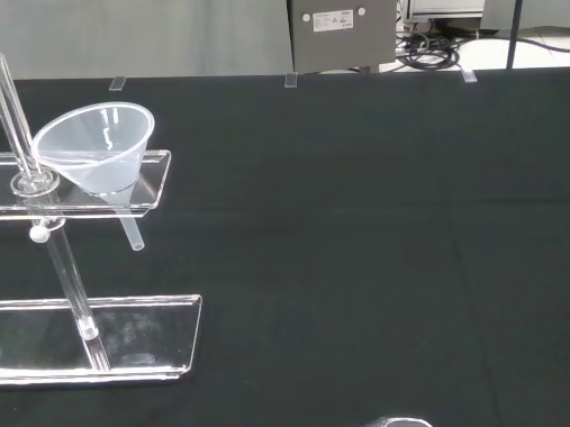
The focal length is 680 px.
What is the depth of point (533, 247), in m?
0.748
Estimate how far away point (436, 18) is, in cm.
205.8
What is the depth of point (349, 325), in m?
0.661
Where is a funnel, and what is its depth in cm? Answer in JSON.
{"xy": [96, 147], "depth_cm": 52.7}
